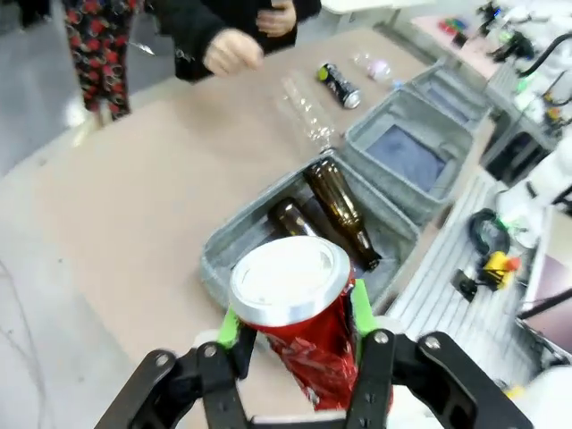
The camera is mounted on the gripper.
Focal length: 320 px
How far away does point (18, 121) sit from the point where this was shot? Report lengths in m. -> 1.362m
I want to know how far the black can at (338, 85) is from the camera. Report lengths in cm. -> 72.2cm
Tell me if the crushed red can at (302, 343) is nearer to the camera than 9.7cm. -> No
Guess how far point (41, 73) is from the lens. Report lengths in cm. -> 156.9cm
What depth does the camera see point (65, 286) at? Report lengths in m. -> 1.036m
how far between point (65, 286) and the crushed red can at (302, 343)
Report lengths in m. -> 1.269m
